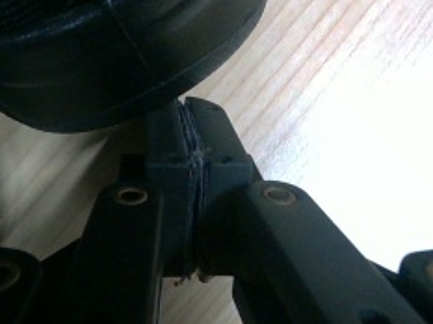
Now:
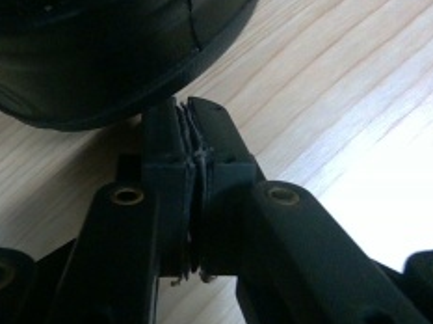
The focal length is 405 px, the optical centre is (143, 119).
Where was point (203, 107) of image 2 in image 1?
on the gripper
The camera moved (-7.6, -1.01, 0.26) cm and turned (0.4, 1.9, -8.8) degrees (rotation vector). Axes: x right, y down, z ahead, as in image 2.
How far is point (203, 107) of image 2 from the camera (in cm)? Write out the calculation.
Same point in image 1: it moves with the camera, so can't triangulate
Depth by eye ≈ 9.6 cm
